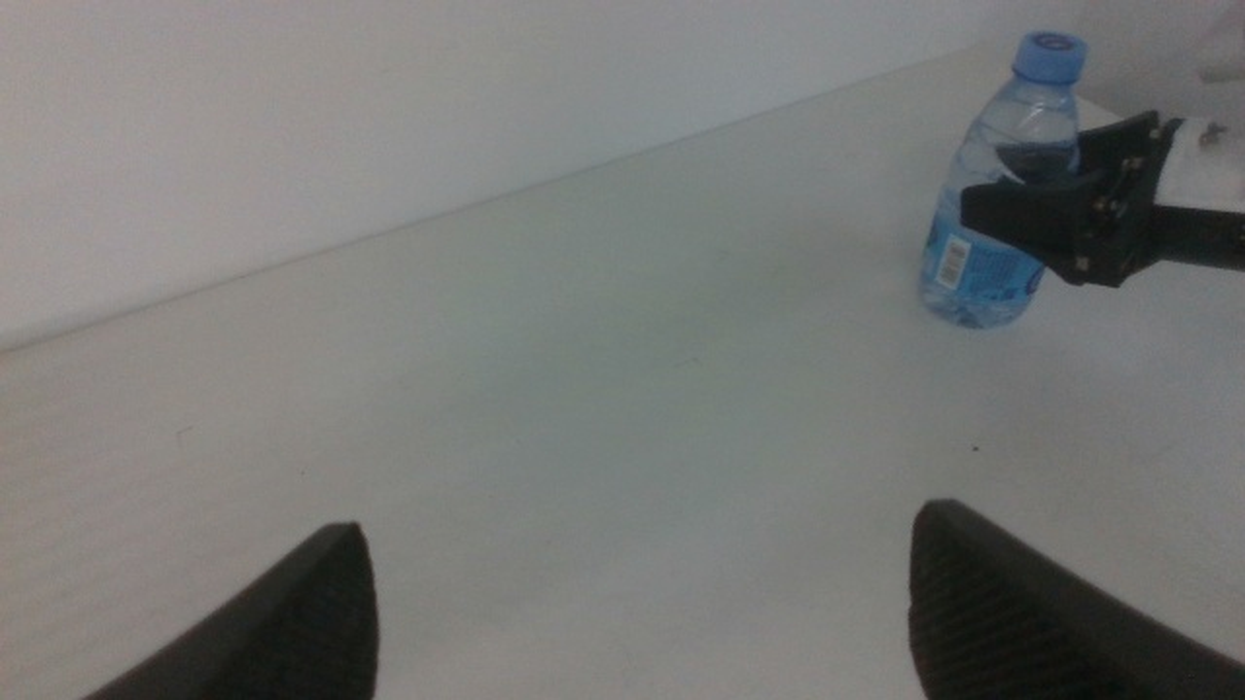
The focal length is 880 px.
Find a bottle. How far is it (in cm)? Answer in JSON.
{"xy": [979, 275], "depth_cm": 50.3}
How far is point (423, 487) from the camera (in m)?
0.444
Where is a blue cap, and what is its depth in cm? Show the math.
Position in the image: (1047, 61)
Endpoints: (1018, 49), (1082, 65)
Size in pixels = √((1082 - 1018)² + (65 - 49)²) = 66 px
Physical size ≈ 3.2 cm
Distance = focal length · physical size / size in pixels = 880 · 3.2 / 66 = 42.7 cm
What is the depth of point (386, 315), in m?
0.547
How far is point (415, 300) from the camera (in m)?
0.558
